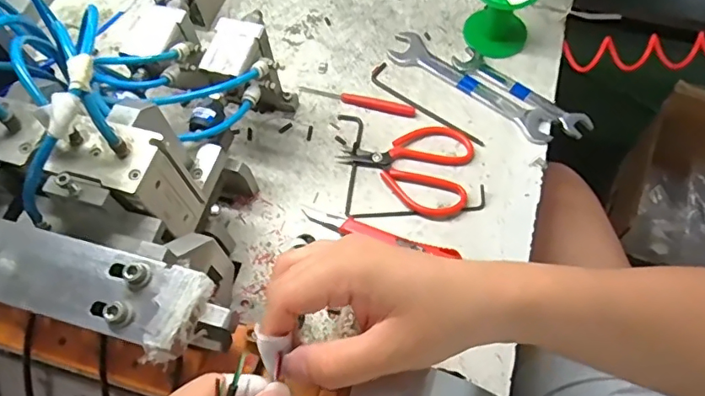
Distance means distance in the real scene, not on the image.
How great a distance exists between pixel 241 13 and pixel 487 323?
488 millimetres

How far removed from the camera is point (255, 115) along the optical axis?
0.549m

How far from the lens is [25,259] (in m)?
0.265

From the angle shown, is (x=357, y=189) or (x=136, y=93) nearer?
(x=136, y=93)

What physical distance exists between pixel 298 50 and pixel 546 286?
0.416 meters

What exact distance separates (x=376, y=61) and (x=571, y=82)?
2.939ft

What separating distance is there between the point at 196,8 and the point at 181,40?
0.393ft

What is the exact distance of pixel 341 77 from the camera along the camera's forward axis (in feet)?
1.852

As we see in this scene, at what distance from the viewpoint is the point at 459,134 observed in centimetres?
52.2

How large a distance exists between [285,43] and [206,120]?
0.675 feet

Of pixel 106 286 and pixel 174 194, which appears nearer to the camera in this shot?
pixel 106 286

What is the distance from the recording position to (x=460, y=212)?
0.490m

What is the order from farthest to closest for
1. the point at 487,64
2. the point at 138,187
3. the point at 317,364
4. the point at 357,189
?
the point at 487,64, the point at 357,189, the point at 138,187, the point at 317,364

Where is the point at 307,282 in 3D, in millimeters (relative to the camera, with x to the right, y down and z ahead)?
(-21, 40, 246)

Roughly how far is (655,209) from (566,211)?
1.929 feet

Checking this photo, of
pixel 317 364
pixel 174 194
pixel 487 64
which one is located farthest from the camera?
pixel 487 64

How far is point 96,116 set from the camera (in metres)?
0.295

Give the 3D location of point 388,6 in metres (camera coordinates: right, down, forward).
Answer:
(0.042, -0.223, 0.610)

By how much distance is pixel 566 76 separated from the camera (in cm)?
132.7

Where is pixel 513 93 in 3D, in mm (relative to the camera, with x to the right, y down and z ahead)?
(168, -108, 546)

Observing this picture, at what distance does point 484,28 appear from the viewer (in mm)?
571

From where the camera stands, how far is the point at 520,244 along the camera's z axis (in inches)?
18.67

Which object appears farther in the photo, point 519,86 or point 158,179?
point 519,86
